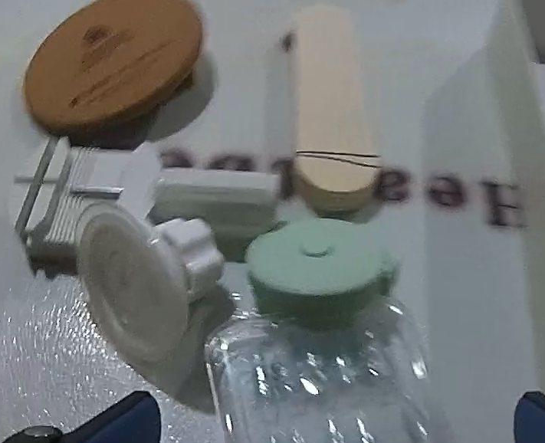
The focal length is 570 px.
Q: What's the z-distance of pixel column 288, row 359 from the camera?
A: Roughly 20 centimetres
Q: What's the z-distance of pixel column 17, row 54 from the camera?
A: Roughly 30 centimetres
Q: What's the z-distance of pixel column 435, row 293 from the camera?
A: Roughly 22 centimetres
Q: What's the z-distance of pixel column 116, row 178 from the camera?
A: Roughly 23 centimetres
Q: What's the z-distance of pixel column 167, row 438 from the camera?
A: Roughly 18 centimetres
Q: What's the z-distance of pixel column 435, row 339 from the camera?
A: Roughly 20 centimetres
